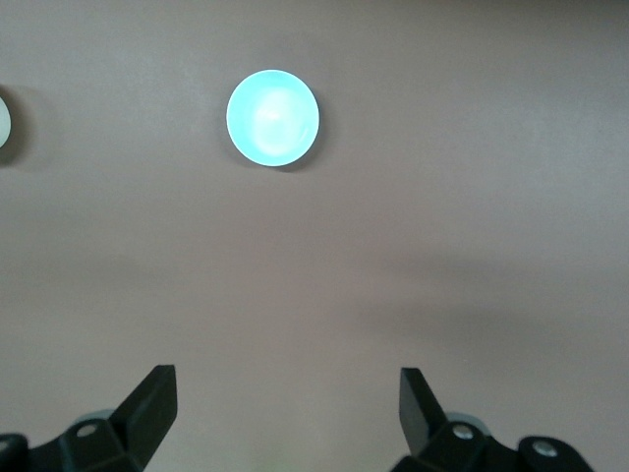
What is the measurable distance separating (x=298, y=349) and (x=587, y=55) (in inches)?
23.06

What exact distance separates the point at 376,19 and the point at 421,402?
0.521 m

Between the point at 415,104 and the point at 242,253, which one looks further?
the point at 242,253

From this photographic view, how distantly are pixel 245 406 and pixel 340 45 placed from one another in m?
0.568

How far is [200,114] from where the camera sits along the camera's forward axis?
1.754ft

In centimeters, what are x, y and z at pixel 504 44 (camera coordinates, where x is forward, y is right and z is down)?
(51.0, 25.4, -26.1)

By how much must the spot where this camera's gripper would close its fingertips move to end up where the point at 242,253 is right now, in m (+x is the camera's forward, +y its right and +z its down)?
(0.407, -0.101, -0.036)

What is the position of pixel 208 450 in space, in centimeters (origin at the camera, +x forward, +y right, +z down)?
(63.8, -18.3, 36.1)

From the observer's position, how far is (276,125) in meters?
0.529

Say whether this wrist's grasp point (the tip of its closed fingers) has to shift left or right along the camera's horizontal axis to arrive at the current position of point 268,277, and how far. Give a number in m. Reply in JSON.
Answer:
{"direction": "left", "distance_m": 0.062}

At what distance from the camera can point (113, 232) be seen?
56.8 cm

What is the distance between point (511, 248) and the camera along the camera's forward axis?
56.2cm

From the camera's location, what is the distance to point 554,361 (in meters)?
0.594

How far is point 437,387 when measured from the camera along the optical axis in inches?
23.87

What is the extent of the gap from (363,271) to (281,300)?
5.19 inches

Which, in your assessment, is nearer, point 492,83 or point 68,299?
point 492,83

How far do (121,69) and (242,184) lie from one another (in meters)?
0.229

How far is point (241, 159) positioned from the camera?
0.545 m

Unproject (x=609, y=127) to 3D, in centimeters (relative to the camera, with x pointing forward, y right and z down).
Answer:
(52.7, 41.0, -15.4)

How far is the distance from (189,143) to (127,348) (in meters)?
0.341

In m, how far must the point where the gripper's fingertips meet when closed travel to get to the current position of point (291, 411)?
0.509

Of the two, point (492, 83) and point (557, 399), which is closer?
point (492, 83)

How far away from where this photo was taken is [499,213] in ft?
1.813

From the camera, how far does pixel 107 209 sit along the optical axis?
56.2 cm

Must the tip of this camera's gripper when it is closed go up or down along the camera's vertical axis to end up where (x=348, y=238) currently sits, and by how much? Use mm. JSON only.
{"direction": "up", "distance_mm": 58}
